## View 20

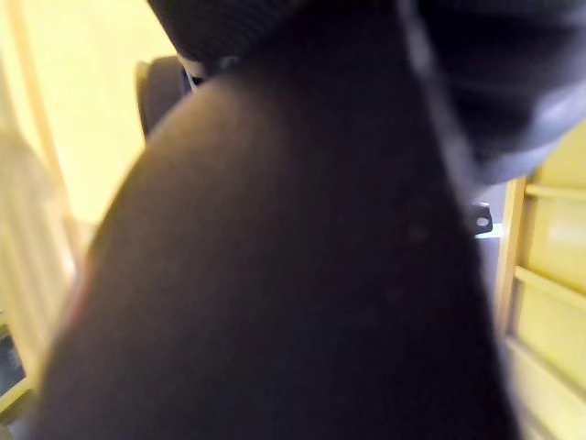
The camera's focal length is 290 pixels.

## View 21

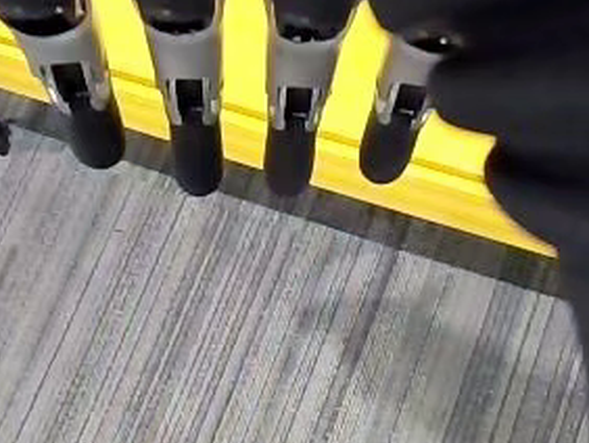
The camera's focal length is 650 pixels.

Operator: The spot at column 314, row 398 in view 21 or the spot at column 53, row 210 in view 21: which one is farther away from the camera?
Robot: The spot at column 53, row 210 in view 21.
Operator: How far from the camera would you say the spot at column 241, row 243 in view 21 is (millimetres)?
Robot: 681 millimeters.
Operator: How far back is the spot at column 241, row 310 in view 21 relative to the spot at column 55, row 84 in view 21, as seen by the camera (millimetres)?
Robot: 514 millimeters.
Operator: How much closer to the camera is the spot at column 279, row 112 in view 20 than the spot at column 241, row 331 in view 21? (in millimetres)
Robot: 594 millimeters.
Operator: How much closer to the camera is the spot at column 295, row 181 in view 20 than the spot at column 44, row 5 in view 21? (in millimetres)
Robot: 54 millimeters.
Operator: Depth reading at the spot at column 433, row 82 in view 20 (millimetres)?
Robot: 51 millimeters.
